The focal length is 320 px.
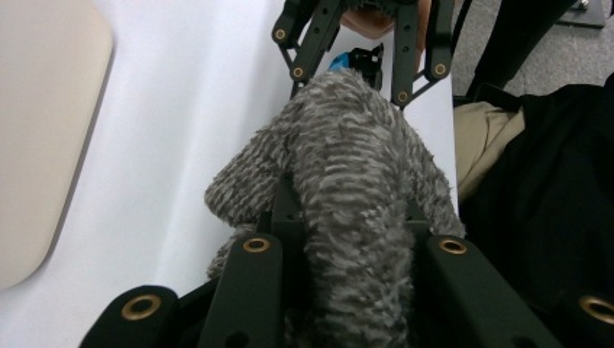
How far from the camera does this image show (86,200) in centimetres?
25.7

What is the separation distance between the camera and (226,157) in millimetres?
269

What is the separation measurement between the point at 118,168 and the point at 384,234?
0.27 metres

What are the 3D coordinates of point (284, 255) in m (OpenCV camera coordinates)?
(-0.006, 0.020, 0.078)

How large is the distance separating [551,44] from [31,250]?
1.51m

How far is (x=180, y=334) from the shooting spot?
0.06 meters

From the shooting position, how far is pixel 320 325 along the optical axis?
0.219ft

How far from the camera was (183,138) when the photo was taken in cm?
27.4

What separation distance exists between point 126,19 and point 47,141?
0.15 meters

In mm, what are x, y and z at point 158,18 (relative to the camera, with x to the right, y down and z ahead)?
(-148, -155, 310)

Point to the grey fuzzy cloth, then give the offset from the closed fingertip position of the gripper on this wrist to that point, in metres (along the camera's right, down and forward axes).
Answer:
[348,158], offset (0.000, -0.011, -0.037)

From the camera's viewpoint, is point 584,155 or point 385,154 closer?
point 385,154

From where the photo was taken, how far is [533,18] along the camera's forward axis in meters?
0.40

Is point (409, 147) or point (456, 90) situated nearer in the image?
point (409, 147)

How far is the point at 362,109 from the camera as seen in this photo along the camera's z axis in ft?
0.28

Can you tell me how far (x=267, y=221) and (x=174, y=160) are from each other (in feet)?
0.67

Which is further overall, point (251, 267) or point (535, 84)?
point (535, 84)

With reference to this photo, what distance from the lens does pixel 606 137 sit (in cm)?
28.9
